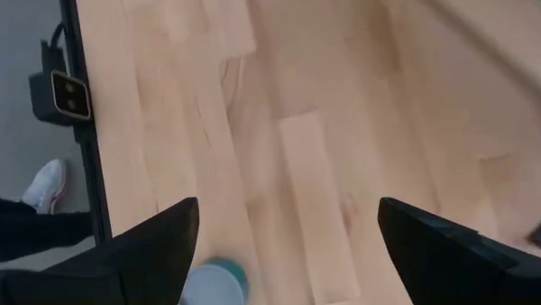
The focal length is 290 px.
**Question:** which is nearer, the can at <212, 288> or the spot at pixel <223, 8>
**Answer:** can at <212, 288>

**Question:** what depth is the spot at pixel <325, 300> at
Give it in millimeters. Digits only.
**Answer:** 274

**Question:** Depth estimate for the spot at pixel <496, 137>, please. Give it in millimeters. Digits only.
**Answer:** 284

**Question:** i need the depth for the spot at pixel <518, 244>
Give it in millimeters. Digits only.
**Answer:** 269

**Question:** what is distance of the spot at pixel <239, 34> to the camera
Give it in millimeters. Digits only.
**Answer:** 320

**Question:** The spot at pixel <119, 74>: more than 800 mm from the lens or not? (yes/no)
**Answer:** No

